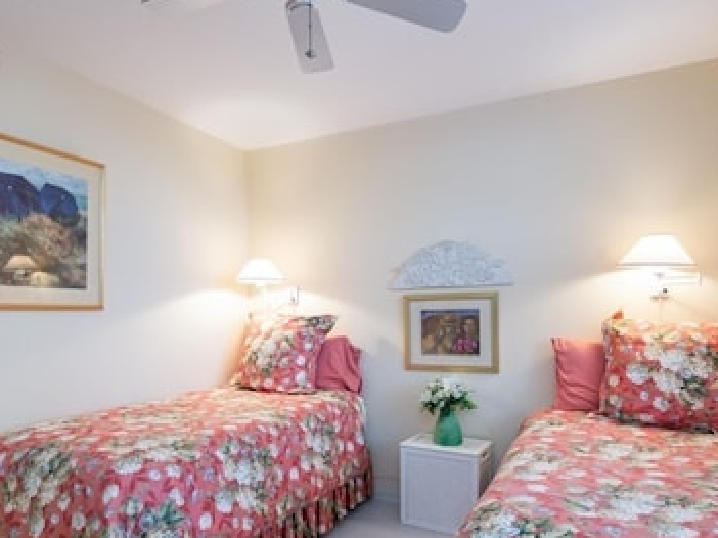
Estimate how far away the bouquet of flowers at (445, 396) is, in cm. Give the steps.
Edges: (420, 404), (477, 404)
True size ≈ 32.3 cm
Size in pixels = 477 - 420 = 57 px
Focal length ≈ 490 px
Depth = focal length * true size / size in pixels = 490 * 32.3 / 57 = 277.7 cm
